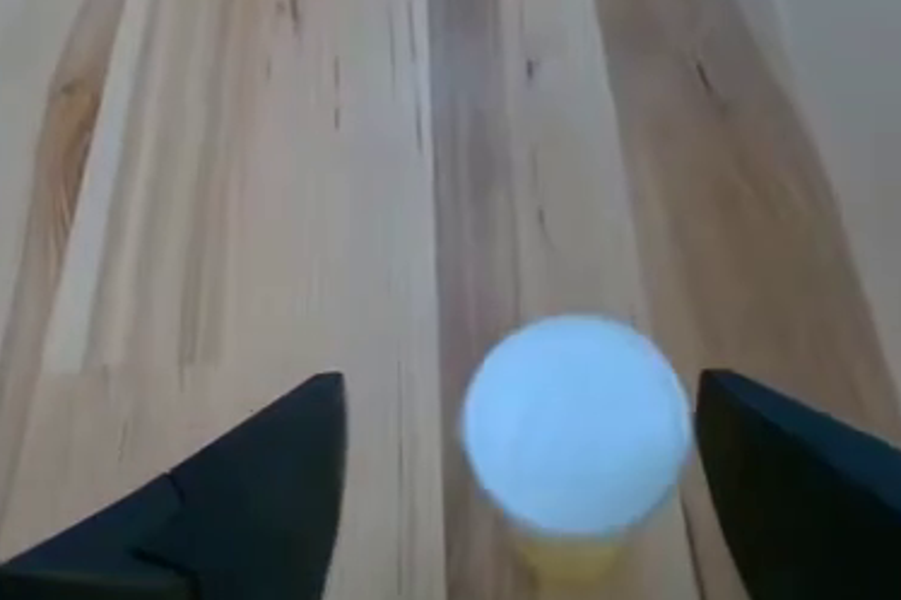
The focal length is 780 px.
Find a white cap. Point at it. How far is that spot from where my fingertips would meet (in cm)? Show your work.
Where the fingertips would meet: at (538, 401), depth ≈ 10.9 cm
White cap: at (574, 434), depth ≈ 9.0 cm
Forward = object depth − fingertip depth = 9.0 − 10.9 = -1.9 cm
Right of the fingertips ≈ 0.2 cm
Down from the fingertips ≈ 0.1 cm
Straight-line distance = √(forward² + right² + down²) = √((-1.9)² + 0.2² + 0.1²) = 1.9 cm
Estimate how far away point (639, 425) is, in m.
0.090
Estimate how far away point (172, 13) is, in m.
0.219
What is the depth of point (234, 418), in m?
0.160
